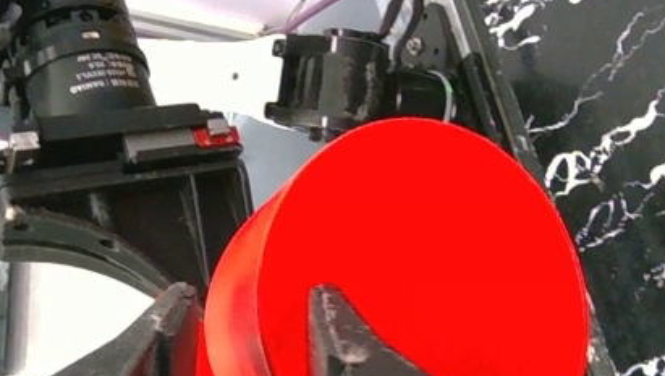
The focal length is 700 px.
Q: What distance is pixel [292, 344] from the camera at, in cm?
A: 14.5cm.
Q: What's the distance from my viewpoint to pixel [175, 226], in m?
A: Its depth is about 0.287m.
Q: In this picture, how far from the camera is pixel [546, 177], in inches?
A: Somewhere near 18.9in.
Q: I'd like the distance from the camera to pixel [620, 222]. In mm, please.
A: I'd estimate 426mm.
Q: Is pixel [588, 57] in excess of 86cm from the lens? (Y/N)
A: N
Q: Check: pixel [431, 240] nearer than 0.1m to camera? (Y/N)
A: N
